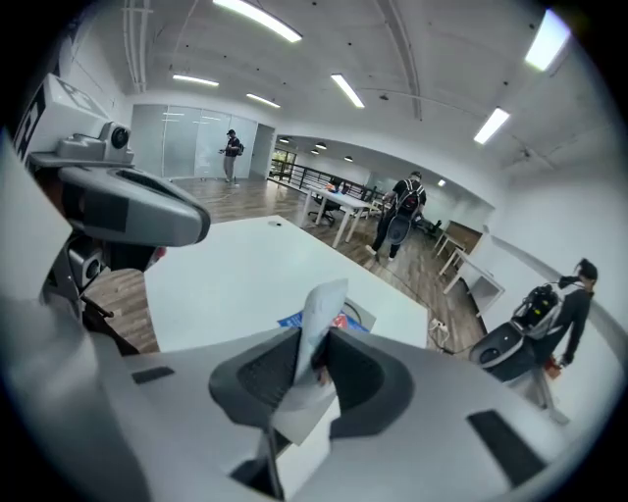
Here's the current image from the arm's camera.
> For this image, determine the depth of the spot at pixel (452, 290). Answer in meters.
~2.293 m
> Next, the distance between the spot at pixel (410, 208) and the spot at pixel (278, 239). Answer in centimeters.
~222.1 cm
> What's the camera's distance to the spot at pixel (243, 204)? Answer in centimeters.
~285.5 cm
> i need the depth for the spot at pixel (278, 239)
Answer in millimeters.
~538 mm
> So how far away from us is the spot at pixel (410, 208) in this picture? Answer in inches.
~77.4 in
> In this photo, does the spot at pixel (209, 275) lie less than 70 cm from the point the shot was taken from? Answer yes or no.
Yes
